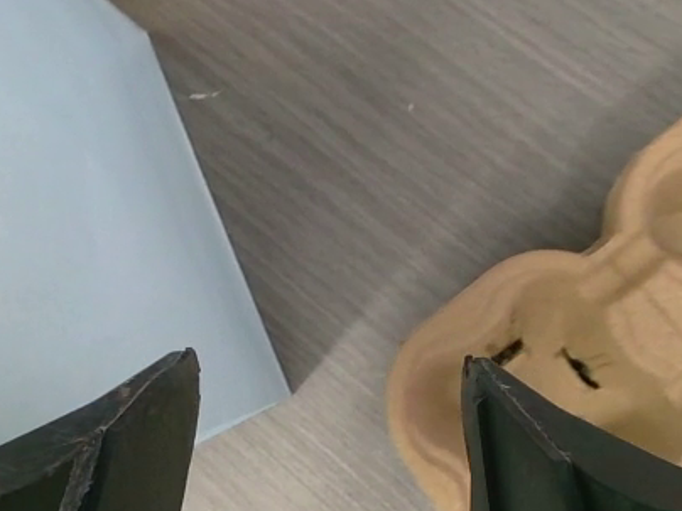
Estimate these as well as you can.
Say how much deeper the surface at (562,247) sits than the surface at (546,292).
Answer:
5.7 centimetres
Of the surface at (122,425) and the surface at (610,279), which one is farther from the camera?
Answer:
The surface at (610,279)
How far is the surface at (297,274) from me, looking through this camera?
Answer:
32.9 centimetres
What's the distance to the surface at (395,44) from the camera position?
Answer:
33.2 centimetres
Based on this photo, what's the distance between the surface at (351,130) and the surface at (610,279)?
Answer:
14.8 centimetres
